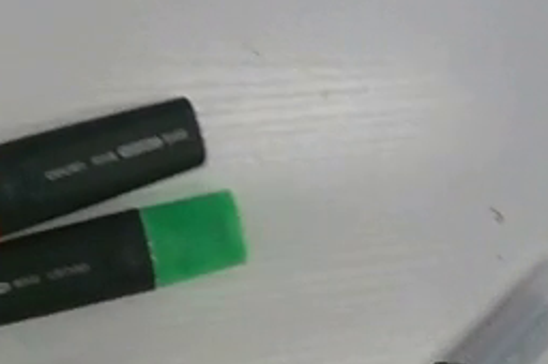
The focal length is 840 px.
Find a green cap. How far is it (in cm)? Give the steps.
Pixel: (193, 232)
Edges: (151, 247), (241, 226)
Apparent span = sqrt((241 - 151)^2 + (247 - 226)^2) = 92 px
Actual span ≈ 3.0 cm
Distance from the camera = focal length * actual span / apparent span = 840 * 3.0 / 92 = 27.4 cm
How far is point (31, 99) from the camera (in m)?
0.265
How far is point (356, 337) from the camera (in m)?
0.309
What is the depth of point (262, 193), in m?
0.292
